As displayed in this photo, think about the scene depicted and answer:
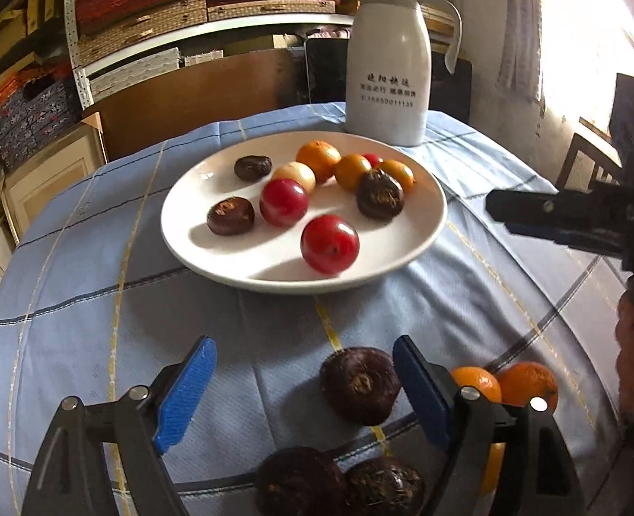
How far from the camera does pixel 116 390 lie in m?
0.125

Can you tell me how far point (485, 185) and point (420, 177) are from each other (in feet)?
0.468

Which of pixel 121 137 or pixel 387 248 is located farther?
pixel 121 137

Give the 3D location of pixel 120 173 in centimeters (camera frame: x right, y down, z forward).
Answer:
(-35.0, -15.8, 36.6)

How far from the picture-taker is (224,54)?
855 millimetres

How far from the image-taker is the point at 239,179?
284 mm

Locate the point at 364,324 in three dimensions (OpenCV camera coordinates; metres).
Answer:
(0.031, 0.043, 0.167)

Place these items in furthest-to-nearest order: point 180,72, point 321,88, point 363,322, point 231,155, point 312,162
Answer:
point 321,88 > point 180,72 > point 231,155 > point 312,162 > point 363,322

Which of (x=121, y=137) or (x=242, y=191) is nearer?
(x=242, y=191)

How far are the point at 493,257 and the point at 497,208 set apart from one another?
11.8 centimetres

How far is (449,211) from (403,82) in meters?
0.208

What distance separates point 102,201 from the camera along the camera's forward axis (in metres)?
0.303

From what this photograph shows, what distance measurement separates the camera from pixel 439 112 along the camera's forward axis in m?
0.510

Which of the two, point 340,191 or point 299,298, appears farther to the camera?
point 340,191

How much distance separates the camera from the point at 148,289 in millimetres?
187

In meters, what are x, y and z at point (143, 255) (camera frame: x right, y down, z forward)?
(-0.165, -0.004, 0.216)

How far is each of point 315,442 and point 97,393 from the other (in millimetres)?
154

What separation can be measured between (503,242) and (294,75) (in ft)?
3.507

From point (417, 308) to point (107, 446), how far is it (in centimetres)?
23.3

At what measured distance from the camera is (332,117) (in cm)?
47.2

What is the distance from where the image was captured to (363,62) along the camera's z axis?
12.15 inches

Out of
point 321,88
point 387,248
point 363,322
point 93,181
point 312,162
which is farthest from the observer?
point 321,88

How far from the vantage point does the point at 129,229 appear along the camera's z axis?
0.247 m
